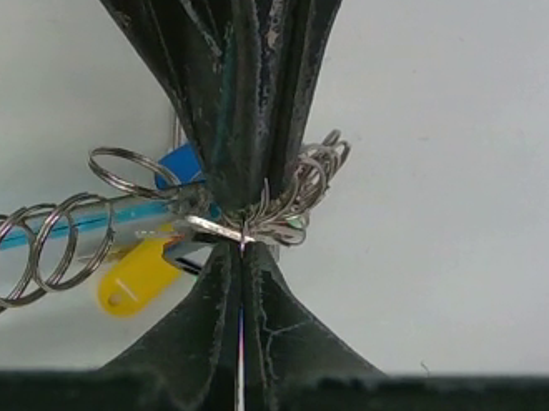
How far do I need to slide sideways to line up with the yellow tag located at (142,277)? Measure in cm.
Left: 4.0 cm.
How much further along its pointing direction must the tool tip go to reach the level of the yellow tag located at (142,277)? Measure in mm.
48 mm.
